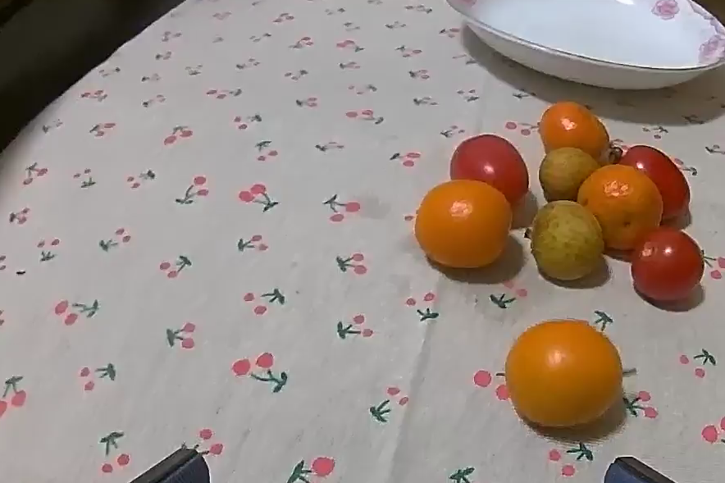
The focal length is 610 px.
Would the orange at (560, 369) make it through a 0.88 in-wide passage? no
Between the cherry-print cloth at (191, 258) and the orange at (560, 369), how far is it, in inches? ~5.7 in
Need depth of the cherry-print cloth from the camera. (in inches) ~9.0 in
How far off is the orange at (560, 369) from whoever took this picture, in inches? ~6.8 in
